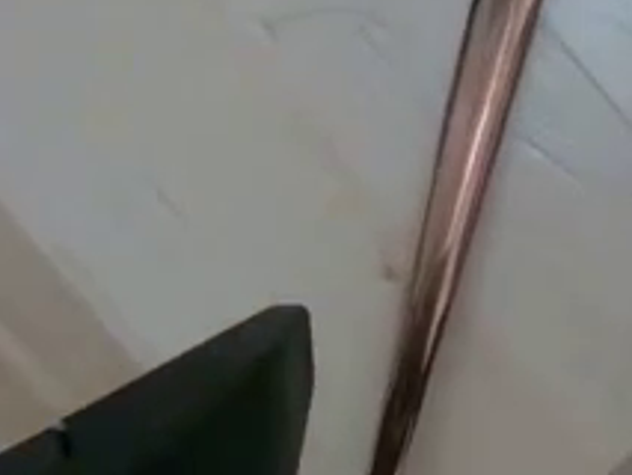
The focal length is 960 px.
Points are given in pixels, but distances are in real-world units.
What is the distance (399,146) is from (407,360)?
0.122 feet

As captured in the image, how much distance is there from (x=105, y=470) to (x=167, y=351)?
105 millimetres

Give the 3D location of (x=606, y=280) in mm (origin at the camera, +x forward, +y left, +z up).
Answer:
(163, -51, -8)

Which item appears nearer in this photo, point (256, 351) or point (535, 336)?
point (256, 351)

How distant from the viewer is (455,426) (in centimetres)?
16.8

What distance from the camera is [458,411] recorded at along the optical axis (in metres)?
0.167

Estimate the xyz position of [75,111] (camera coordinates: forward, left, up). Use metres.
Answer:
(0.179, 0.041, 0.022)

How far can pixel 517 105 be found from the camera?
0.166 metres

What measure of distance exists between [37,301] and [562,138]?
0.096 m

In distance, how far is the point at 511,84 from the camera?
0.166 meters

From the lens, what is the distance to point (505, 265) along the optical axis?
0.166m

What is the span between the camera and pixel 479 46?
16.7 centimetres

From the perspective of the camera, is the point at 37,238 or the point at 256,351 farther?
the point at 37,238

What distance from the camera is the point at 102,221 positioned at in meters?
0.178

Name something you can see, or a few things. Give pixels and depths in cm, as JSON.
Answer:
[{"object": "copper utensil handle", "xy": [458, 185], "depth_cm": 16.8}]

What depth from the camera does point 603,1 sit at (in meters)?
0.163

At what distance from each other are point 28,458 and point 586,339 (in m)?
0.111
